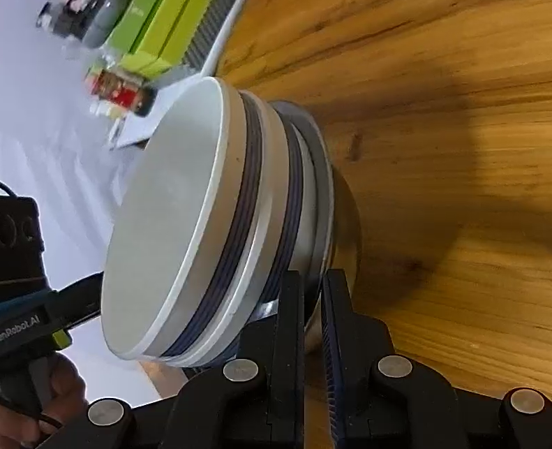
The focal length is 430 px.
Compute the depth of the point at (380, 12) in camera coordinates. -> 28.5 centimetres
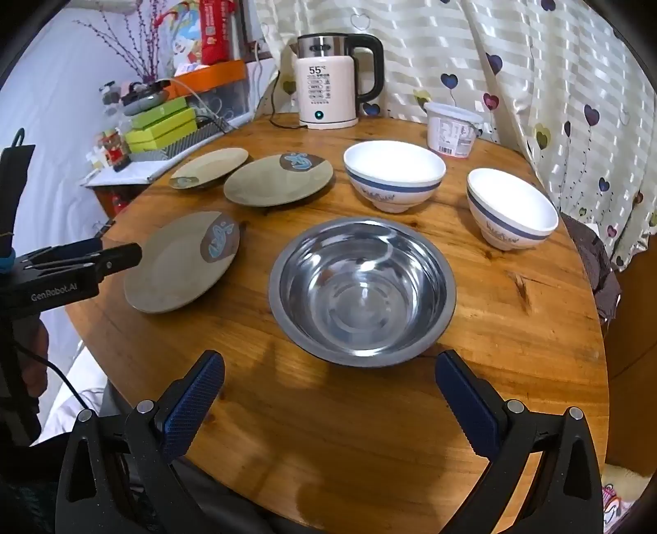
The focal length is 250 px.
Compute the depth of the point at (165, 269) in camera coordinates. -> 23.8 centimetres
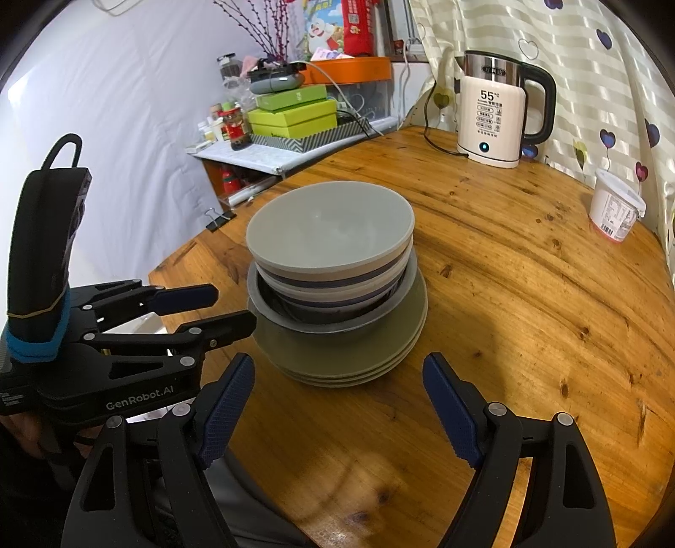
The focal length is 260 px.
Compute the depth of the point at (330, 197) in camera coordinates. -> 19.9 centimetres
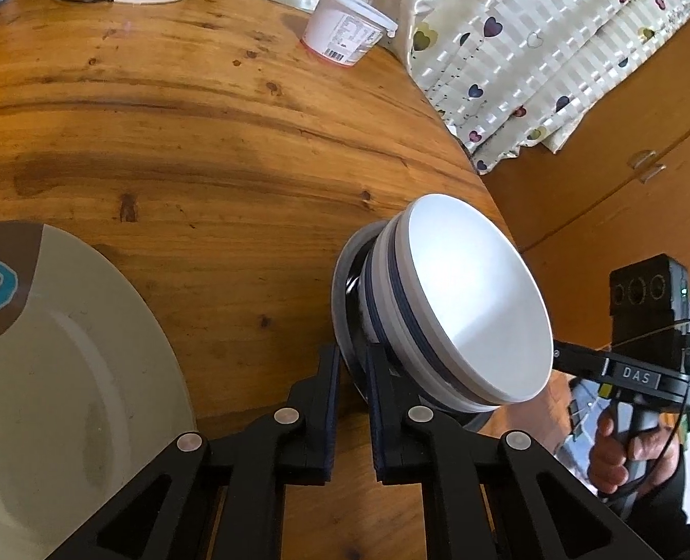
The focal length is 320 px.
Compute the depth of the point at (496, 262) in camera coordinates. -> 16.1 centimetres
